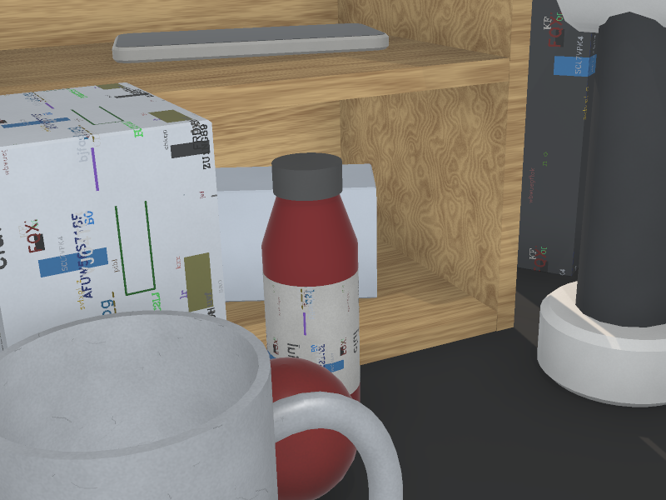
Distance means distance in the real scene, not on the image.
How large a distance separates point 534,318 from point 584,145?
0.379 ft

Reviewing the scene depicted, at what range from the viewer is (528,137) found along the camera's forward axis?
0.528 meters

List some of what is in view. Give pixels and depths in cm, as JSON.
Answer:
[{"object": "bottle", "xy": [312, 268], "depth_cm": 35.3}]

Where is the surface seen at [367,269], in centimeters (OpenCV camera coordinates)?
(2.0, 1.1, 48.4)

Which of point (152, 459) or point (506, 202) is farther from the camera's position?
point (506, 202)

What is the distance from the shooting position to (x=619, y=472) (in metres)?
0.348

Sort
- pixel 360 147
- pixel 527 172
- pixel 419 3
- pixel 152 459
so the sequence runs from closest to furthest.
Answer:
pixel 152 459, pixel 419 3, pixel 527 172, pixel 360 147

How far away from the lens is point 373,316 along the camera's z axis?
468 mm

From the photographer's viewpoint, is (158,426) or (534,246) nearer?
(158,426)

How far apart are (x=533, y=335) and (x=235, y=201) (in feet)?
0.596

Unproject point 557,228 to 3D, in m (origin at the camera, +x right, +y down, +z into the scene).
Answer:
(0.143, -0.014, 0.538)

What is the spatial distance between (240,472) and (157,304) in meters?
0.077

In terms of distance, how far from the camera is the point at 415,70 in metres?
0.400

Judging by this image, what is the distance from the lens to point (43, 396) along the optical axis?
238 millimetres

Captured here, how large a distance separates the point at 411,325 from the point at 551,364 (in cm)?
7.9

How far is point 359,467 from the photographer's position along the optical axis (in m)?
0.355

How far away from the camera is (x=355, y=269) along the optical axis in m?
0.368

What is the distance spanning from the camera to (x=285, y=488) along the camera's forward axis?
30.9 centimetres
